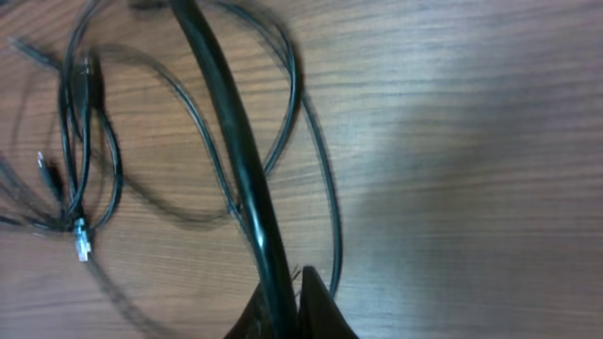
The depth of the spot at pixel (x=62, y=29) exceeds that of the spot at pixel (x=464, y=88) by 8.3 cm.
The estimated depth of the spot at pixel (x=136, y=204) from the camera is 22.4 cm.
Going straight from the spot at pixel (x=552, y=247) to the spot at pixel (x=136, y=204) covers 25.0 cm.
